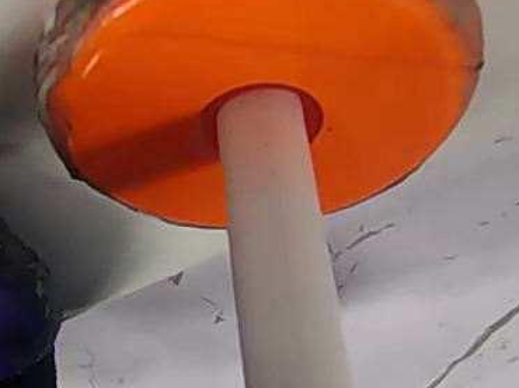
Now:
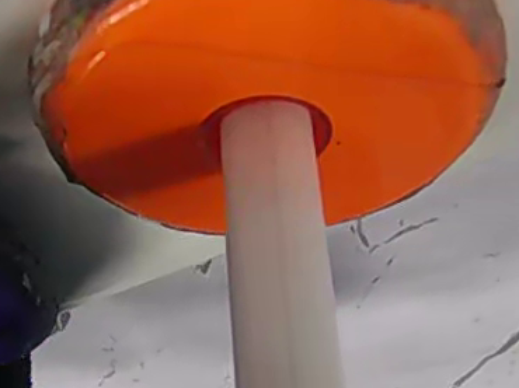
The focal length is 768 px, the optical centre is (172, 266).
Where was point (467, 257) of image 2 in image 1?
[427, 260]
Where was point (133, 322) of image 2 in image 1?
[115, 335]
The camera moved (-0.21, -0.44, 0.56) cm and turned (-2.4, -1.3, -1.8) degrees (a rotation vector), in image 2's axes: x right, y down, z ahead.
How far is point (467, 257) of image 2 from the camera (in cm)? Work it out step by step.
Same point in image 1: (427, 260)
Lens distortion: small
Without the rotation = (427, 260) rotated by (2.4, 1.3, 1.8) degrees = (447, 236)
Parallax in y = 236 - 257 = -21 px
Pixels from centre = 236 - 266 = -30 px
Depth = (focal length × move down - pixels from centre × move ahead) / parallax = (768 × (-0.44) - (-30) × 0.56) / (-21) = (-337.92 - (-16.8)) / (-21) = -321.12 / (-21) = 15.3 cm
